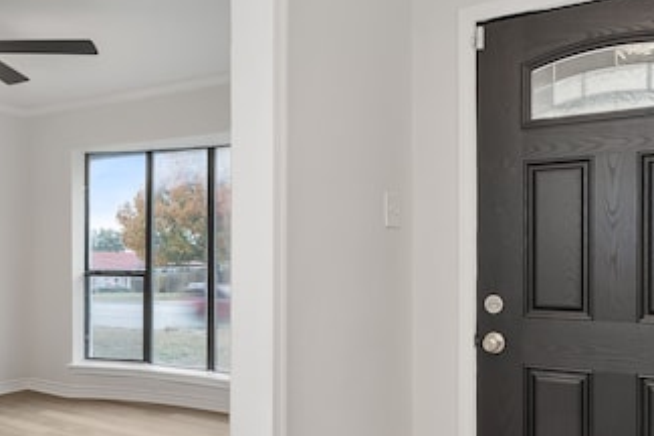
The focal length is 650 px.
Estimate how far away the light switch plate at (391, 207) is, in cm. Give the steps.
Edges: (391, 191), (391, 228)
Actual span ≈ 14.2 cm
Span in the image = 228 − 191 = 37 px
Distance from the camera = focal length × actual span / span in the image = 650 × 14.2 / 37 = 249.5 cm
